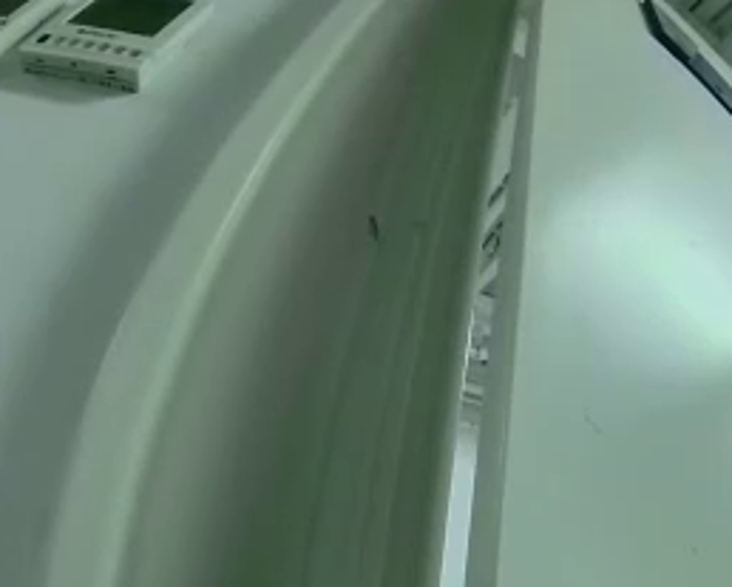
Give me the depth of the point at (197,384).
15.0 centimeters.
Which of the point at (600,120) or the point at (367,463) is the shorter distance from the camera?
The point at (367,463).
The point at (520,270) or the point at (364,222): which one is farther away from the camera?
The point at (364,222).
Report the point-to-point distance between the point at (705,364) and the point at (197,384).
18.2 centimeters.
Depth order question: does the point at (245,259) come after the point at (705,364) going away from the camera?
Yes.
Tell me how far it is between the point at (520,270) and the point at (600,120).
10.2 centimeters.
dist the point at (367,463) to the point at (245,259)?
9.3 centimeters.
